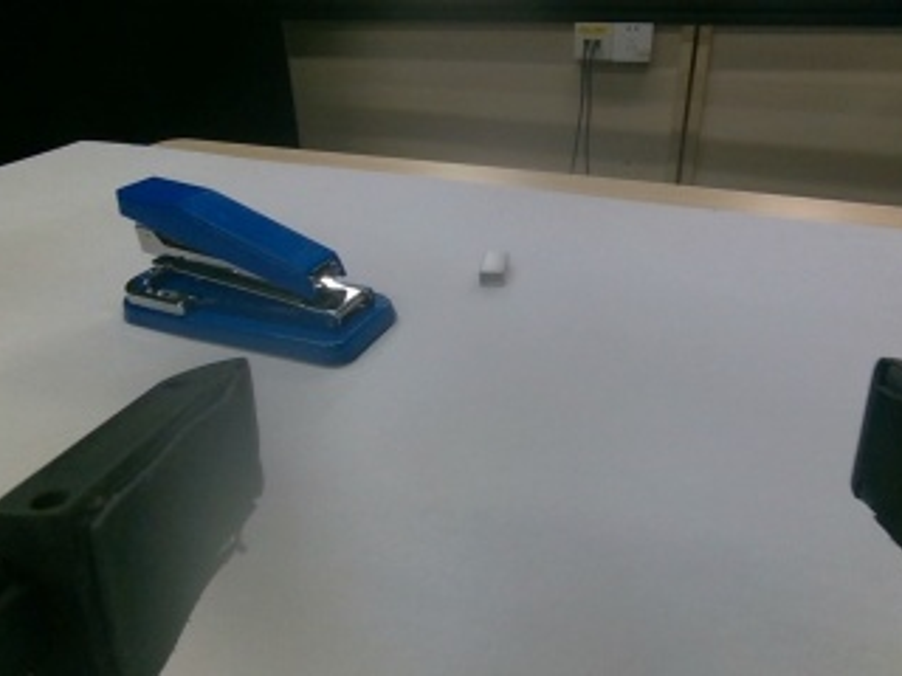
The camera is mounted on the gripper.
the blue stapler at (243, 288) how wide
5.8 centimetres
